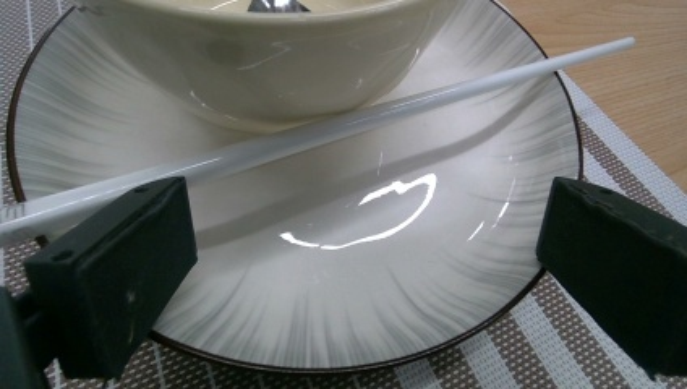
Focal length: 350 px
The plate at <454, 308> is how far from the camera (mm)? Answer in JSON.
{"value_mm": 93}

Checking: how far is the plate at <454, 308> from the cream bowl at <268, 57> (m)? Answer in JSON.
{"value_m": 0.077}

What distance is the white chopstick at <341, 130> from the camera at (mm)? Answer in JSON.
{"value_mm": 104}

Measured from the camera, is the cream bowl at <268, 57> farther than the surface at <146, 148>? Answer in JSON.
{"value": false}

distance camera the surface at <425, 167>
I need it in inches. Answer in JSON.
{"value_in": 5.3}

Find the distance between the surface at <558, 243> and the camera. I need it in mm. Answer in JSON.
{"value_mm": 80}

